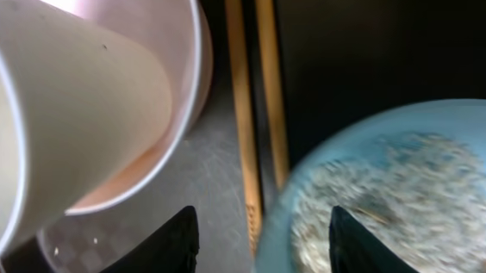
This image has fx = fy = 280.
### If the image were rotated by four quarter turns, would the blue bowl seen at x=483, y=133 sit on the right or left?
right

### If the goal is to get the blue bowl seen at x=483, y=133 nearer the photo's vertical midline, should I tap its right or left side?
right

